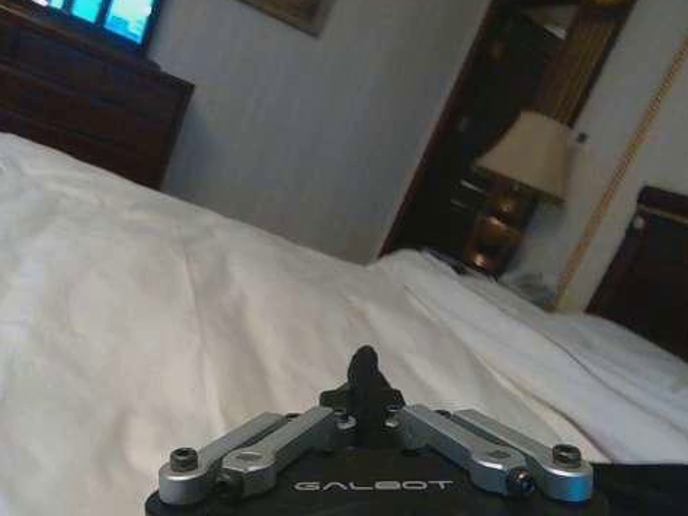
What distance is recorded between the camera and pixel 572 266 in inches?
96.25

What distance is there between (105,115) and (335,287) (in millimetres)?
1867

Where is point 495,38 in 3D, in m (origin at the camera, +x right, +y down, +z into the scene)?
(0.913, -1.328, 3.517)

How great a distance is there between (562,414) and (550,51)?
2.977 m

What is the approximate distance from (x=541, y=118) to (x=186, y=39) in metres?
1.851

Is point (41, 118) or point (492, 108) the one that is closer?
point (41, 118)

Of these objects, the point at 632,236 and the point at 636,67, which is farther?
the point at 636,67

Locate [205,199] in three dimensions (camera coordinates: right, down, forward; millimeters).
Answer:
(-808, -339, 3341)

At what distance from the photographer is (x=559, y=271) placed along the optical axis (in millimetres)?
2501

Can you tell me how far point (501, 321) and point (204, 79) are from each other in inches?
95.31

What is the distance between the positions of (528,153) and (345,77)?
139.0 cm

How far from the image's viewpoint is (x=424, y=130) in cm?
369.5

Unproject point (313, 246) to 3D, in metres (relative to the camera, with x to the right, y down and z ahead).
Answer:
(-0.197, -0.073, 3.678)

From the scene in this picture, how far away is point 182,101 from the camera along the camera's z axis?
2.672 m

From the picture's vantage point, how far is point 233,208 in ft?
11.215

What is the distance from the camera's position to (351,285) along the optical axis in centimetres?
130.9

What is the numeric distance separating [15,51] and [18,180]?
5.762 ft

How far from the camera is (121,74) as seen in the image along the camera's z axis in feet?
8.343

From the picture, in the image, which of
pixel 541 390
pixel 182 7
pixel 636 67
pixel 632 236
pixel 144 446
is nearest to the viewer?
pixel 144 446

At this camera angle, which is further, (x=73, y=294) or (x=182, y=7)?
(x=182, y=7)

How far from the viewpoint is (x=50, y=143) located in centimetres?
252.9

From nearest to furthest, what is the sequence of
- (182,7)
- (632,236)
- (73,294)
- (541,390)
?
(73,294)
(541,390)
(632,236)
(182,7)

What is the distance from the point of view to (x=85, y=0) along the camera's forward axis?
2.779 meters
